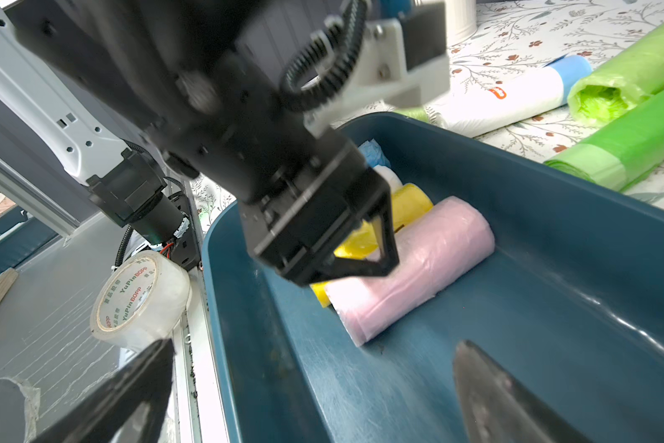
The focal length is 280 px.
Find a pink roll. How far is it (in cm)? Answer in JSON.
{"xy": [449, 240], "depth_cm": 20.5}
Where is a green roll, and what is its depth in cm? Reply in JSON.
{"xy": [625, 158], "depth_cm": 21.0}
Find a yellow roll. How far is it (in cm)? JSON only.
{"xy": [413, 205], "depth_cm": 24.9}
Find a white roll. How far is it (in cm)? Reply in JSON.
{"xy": [145, 315], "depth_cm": 29.7}
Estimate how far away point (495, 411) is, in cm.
7.6
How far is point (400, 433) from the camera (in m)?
0.18
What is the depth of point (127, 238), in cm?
47.5
